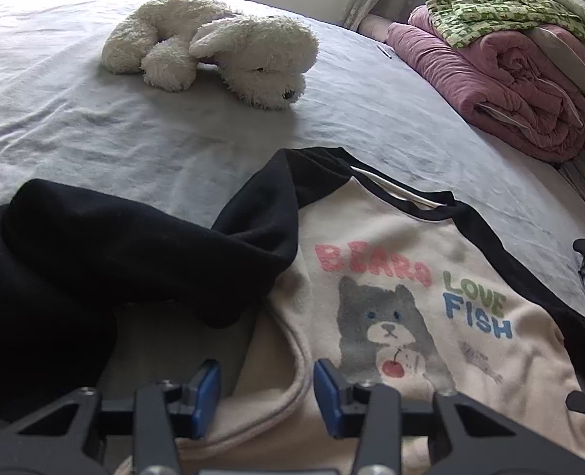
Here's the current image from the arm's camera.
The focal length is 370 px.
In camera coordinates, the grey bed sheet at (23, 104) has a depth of 289 mm.
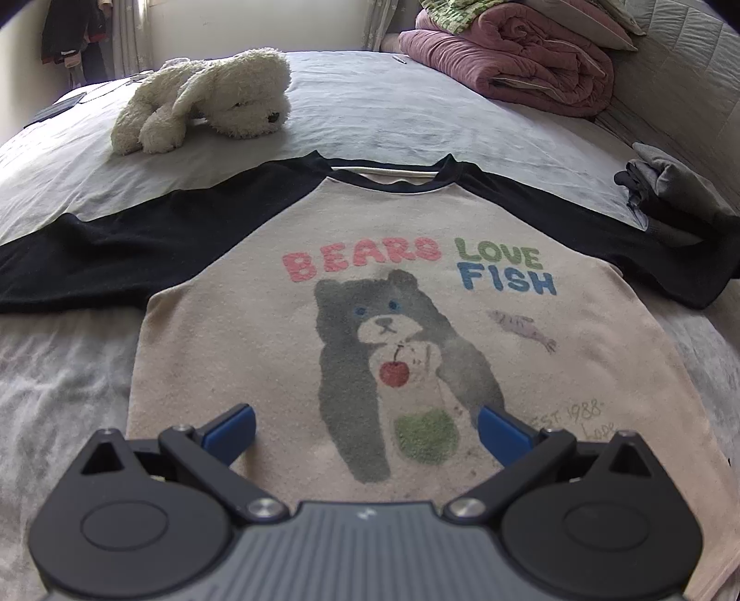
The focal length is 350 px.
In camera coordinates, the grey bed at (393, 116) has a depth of 468 mm.
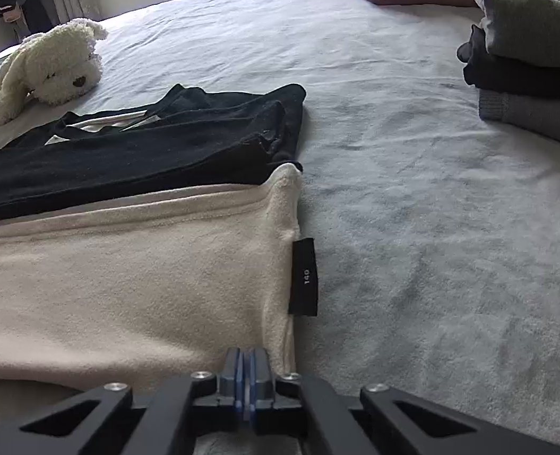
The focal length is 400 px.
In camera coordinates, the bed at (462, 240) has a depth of 198 mm.
